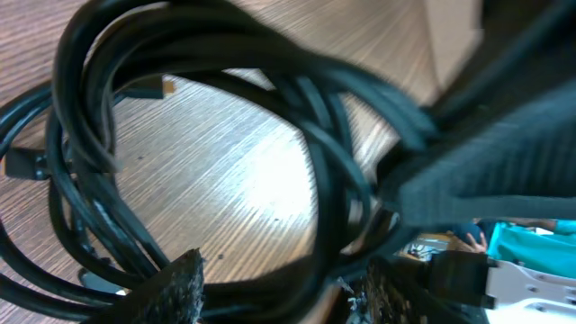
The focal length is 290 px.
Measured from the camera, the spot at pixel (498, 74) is 7.4 centimetres away.
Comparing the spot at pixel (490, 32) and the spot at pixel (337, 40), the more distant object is the spot at pixel (337, 40).
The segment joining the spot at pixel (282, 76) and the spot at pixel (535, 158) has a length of 6.7 centimetres.
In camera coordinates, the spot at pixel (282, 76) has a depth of 7.6 centimetres.
